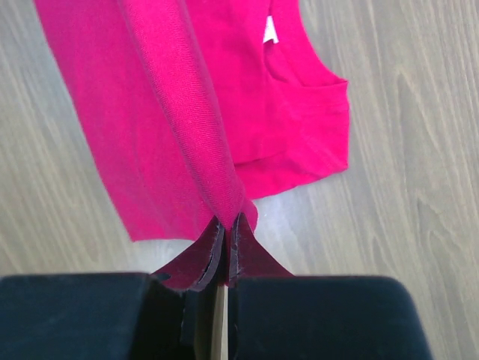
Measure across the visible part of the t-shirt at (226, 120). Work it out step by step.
True span ≈ 26.3 cm
Edges: (79, 120), (348, 120)
Apparent span = 348 - 79 = 269 px
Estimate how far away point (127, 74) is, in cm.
26.9
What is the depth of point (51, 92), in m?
0.28
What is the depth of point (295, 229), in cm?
31.2
